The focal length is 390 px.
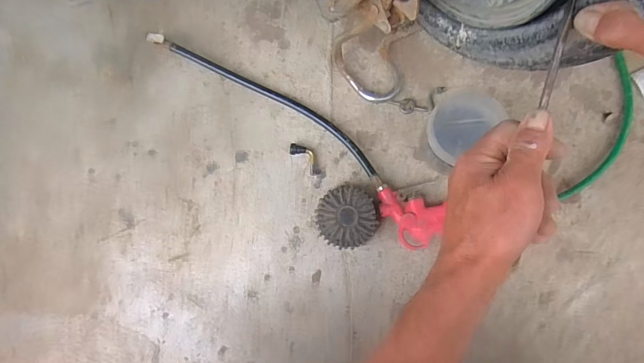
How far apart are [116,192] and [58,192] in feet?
0.264

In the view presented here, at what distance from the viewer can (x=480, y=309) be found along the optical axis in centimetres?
26.6

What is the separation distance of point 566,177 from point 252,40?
42.9cm

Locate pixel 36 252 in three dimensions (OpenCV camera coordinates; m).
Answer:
(-0.360, 0.089, 0.486)

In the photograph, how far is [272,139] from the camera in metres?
0.487

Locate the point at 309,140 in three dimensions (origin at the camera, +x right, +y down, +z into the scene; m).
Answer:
(-0.016, -0.051, 0.484)

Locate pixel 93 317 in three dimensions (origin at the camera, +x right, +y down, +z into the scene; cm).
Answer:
(-27.6, 16.4, 46.6)

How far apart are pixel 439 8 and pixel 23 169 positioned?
548mm

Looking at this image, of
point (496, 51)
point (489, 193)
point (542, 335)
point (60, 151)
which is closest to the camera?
point (489, 193)

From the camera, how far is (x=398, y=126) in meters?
0.486

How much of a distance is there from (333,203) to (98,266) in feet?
0.987

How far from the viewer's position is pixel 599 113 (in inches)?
18.54

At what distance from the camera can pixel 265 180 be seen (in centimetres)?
47.8

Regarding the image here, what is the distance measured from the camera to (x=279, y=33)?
0.519m

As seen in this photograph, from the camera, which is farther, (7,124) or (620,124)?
(7,124)

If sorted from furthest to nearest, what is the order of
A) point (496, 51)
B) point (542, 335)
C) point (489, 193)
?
1. point (542, 335)
2. point (496, 51)
3. point (489, 193)

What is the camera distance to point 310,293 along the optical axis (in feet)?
1.505

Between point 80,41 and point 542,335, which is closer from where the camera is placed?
point 542,335

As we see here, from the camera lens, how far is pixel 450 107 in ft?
1.364

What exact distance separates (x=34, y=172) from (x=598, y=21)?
0.611 meters

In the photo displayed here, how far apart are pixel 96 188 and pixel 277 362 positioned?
12.27 inches

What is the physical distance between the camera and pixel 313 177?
1.560 feet
